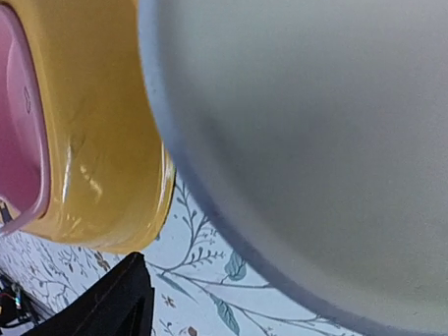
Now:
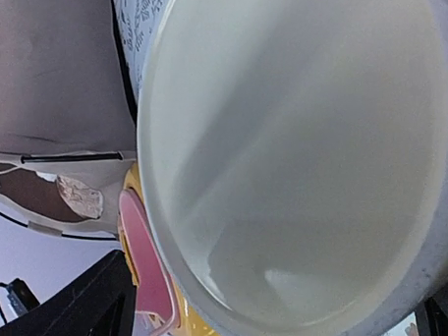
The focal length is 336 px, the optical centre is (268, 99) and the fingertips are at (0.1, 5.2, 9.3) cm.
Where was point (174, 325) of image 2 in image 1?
[36, 215]
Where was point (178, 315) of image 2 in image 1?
[47, 199]
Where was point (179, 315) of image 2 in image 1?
[48, 199]
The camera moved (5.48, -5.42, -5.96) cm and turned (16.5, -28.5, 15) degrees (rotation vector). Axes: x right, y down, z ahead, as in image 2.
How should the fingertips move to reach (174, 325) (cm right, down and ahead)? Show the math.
Same point in image 1: (36, 215)
Lens distortion: large, but it has little effect on this depth
Corrected for the turn = (36, 215) rotated by (-16.5, 28.5, -15) degrees = (260, 343)
Disparity in x = 260 − 174 = 86 px
Pixels from centre = 260 − 268 = -8 px
Depth = (focal length × move right − pixels from centre × move ahead) / disparity = (336 × 5.48 − (-8) × (-5.96)) / 86 = (1841.28 − 47.68) / 86 = 1793.6 / 86 = 20.9 cm
Right of the camera ≈ -7.2 cm
Down from the camera ≈ 17.3 cm
Offset = (right, down, depth) − fingertips = (-7.2, 17.3, 20.9) − (0.1, 5.2, 9.3) = (-7.3, 12.1, 11.6) cm
Between the fingers? no
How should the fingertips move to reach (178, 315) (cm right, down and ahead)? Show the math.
Same point in image 1: (47, 199)
Lens distortion: large, but it has little effect on this depth
Corrected for the turn = (47, 199) rotated by (-16.5, 28.5, -15) degrees = (267, 325)
Disparity in x = 267 − 178 = 89 px
Pixels from centre = 267 − 268 = -1 px
Depth = (focal length × move right − pixels from centre × move ahead) / disparity = (336 × 5.48 − (-1) × (-5.96)) / 89 = (1841.28 − 5.96) / 89 = 1835.32 / 89 = 20.6 cm
Right of the camera ≈ -6.7 cm
Down from the camera ≈ 16.0 cm
Offset = (right, down, depth) − fingertips = (-6.7, 16.0, 20.6) − (0.1, 5.2, 9.3) = (-6.8, 10.8, 11.3) cm
Between the fingers? no
